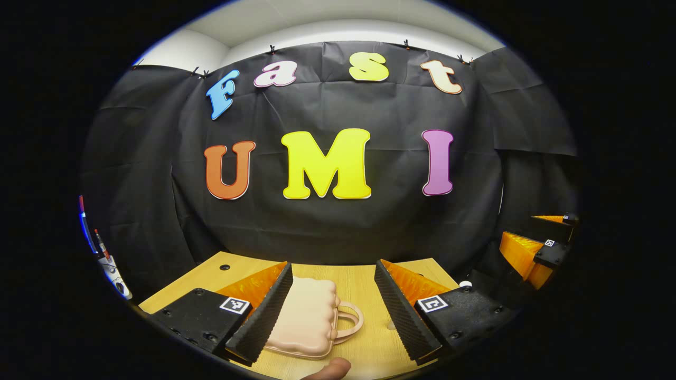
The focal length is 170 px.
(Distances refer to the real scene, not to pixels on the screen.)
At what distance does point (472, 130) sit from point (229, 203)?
118.3 centimetres

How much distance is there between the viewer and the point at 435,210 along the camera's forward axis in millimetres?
592

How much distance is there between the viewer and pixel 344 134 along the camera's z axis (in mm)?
571

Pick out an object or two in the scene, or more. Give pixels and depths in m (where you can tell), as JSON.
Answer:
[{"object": "wooden table", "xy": [364, 284], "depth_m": 0.510}, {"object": "loop handle", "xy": [349, 321]}, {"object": "small pale pink suitcase", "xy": [308, 319]}]

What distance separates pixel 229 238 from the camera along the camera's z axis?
2.153 ft

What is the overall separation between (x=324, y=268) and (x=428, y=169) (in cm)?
61.1

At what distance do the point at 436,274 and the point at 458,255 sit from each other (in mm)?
221

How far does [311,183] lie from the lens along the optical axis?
602 mm

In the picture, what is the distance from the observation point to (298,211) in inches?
24.34

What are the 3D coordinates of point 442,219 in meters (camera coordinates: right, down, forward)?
(0.445, 0.132, 0.595)

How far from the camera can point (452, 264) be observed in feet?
2.01

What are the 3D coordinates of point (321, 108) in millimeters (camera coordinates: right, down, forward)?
(-60, -366, 569)

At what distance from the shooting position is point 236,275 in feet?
1.68

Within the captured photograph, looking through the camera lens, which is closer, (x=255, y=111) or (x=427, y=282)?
(x=427, y=282)

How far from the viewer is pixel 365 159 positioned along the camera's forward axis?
57.9 centimetres

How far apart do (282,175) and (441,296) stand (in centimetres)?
62.8

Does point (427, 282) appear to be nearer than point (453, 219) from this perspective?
Yes
